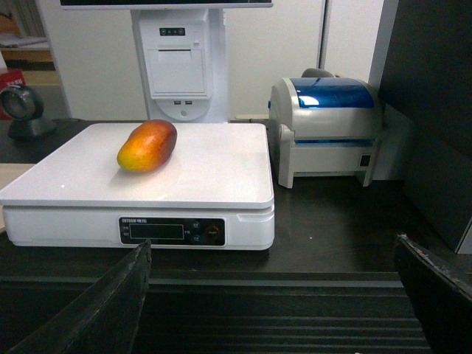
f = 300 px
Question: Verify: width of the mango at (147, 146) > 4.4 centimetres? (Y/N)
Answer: Y

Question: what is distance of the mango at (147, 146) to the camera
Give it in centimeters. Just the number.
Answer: 39.6

